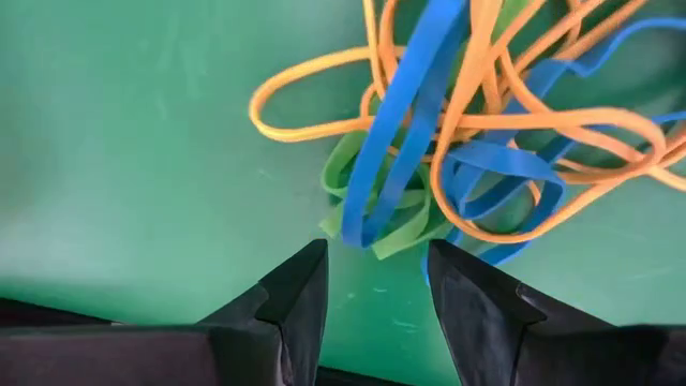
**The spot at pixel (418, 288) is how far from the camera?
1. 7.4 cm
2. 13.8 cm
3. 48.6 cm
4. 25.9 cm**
2

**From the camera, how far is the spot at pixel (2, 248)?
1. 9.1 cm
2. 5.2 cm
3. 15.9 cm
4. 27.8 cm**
3

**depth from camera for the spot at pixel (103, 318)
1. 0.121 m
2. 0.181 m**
2

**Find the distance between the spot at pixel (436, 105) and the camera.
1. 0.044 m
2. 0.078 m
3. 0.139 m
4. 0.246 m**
2

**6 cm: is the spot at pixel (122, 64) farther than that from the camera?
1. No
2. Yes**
2

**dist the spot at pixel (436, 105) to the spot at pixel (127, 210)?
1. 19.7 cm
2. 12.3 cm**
2

